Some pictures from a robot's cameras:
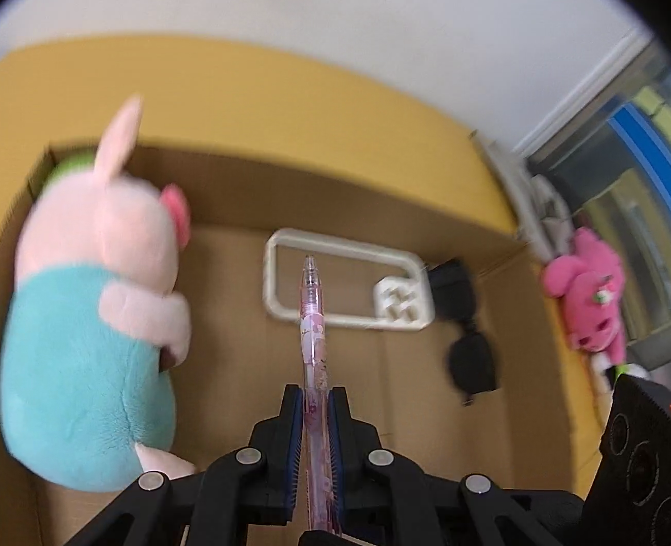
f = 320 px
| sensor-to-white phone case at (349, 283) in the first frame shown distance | 10.7 inches |
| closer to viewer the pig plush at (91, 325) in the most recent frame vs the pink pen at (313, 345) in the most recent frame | the pig plush |
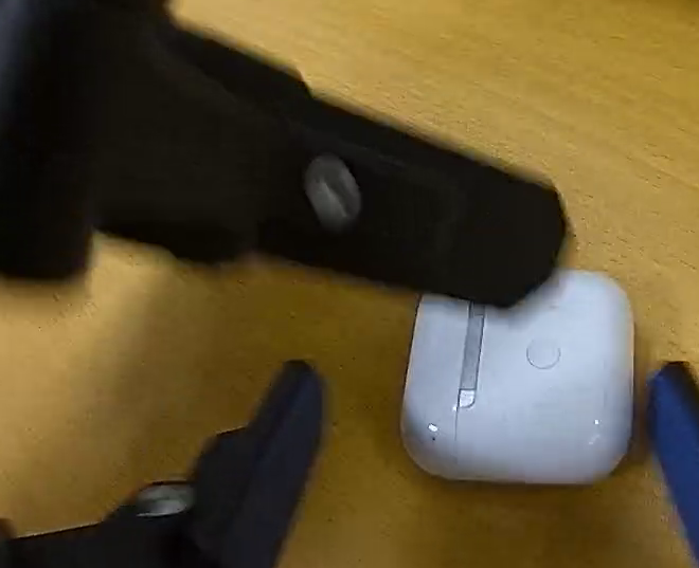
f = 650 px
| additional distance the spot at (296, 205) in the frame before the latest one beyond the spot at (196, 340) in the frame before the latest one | 1.7 inches |
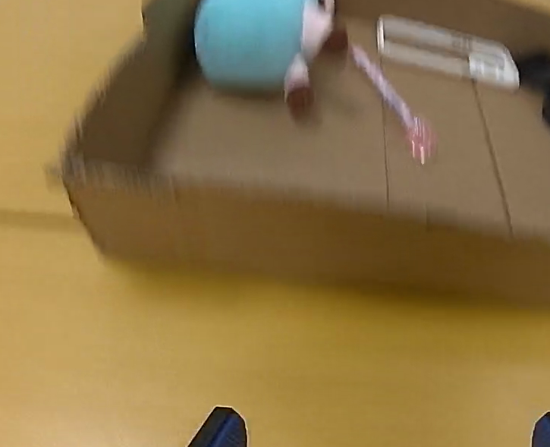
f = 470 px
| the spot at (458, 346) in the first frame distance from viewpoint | 10.9 inches |
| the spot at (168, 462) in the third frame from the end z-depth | 3.7 inches |
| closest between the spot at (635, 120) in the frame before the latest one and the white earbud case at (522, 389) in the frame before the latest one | the white earbud case at (522, 389) in the frame before the latest one |
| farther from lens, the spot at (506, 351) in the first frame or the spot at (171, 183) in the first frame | the spot at (506, 351) in the first frame |
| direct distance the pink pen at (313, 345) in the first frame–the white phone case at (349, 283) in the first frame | 5.8 inches |
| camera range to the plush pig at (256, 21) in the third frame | 12.0 inches |
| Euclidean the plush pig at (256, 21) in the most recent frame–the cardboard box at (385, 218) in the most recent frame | 7.4 inches |
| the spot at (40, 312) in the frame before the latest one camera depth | 7.8 inches |
